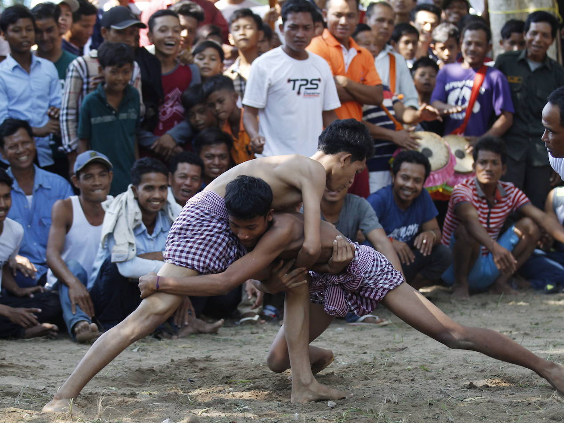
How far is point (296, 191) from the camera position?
26.7ft

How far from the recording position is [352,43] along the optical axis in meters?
13.5

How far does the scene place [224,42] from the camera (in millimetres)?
16489

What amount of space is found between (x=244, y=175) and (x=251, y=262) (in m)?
0.62

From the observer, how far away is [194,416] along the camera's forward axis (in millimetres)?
6655

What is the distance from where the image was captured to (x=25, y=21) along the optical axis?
1266 centimetres

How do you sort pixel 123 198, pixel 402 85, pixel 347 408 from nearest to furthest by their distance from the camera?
pixel 347 408, pixel 123 198, pixel 402 85

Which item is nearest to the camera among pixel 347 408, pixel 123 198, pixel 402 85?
pixel 347 408

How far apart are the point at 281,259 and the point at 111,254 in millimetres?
3175

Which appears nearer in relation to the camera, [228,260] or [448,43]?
[228,260]

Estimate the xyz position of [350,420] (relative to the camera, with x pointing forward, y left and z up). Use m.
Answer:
(6.85, -0.33, -1.01)

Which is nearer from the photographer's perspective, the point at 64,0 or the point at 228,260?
the point at 228,260

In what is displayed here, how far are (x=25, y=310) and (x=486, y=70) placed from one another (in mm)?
6255

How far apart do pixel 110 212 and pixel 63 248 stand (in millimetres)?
577

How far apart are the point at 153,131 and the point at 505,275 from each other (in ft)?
12.1

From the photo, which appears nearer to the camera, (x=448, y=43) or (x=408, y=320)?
(x=408, y=320)

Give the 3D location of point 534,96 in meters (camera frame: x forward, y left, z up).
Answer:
(14.83, -2.65, 1.20)

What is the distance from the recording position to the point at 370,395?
7692mm

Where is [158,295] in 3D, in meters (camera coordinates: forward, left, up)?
(7.33, 0.64, -0.43)

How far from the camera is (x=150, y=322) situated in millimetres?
7266

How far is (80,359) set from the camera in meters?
9.51

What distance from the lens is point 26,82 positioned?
41.4 ft

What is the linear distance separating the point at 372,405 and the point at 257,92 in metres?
5.22
